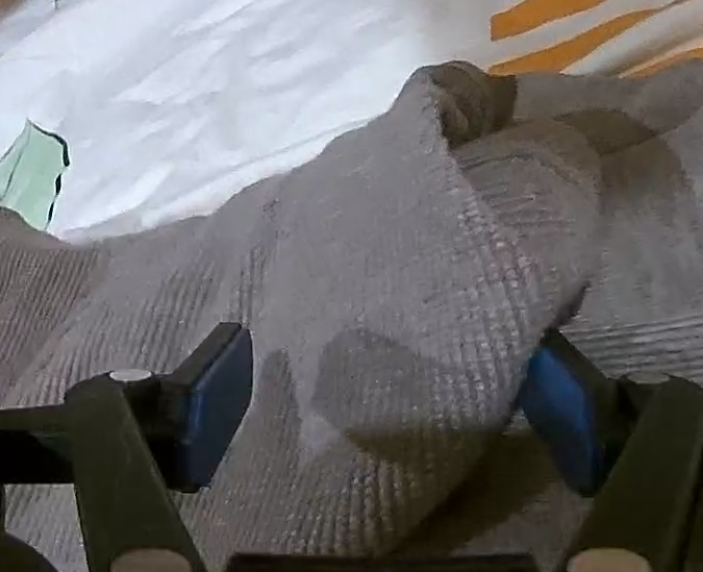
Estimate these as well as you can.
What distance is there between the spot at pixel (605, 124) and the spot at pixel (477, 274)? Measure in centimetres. About 8.1 centimetres.
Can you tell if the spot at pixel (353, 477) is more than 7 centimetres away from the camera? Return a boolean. true
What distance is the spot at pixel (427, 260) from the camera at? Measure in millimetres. Looks like 135 millimetres.
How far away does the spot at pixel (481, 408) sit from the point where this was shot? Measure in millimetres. It's roughly 124 millimetres from the lens.
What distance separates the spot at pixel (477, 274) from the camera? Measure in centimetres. 12.9 centimetres, roughly.
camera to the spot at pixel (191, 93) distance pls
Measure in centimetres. About 38.3 centimetres.
